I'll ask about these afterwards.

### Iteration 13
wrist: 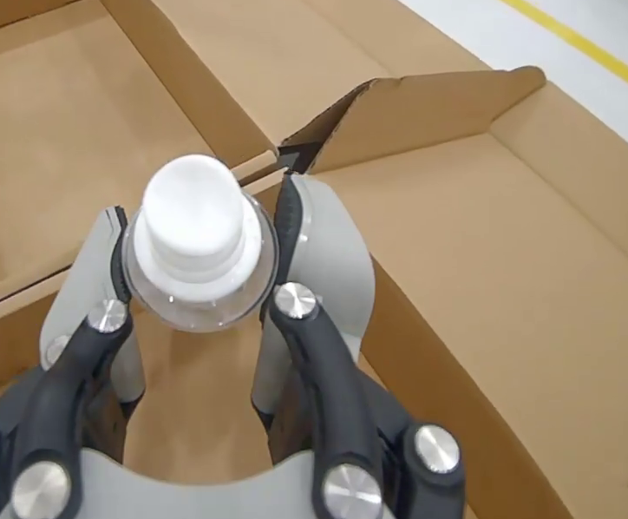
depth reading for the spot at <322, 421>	0.074 m.

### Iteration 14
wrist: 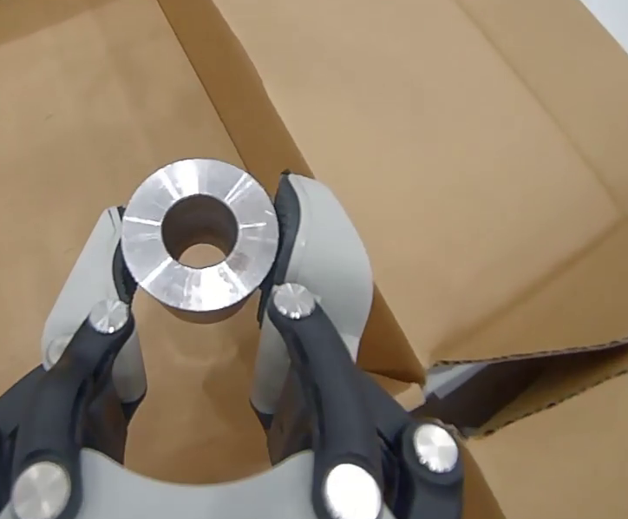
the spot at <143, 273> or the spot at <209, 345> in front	The spot at <143, 273>.
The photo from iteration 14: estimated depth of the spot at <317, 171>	0.163 m.
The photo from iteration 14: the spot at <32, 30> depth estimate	0.219 m.
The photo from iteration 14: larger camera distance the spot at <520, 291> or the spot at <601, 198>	The spot at <601, 198>.
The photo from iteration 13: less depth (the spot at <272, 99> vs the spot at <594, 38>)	The spot at <272, 99>.
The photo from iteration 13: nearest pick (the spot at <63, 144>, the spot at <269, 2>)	The spot at <63, 144>.
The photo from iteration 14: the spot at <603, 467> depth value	0.176 m.
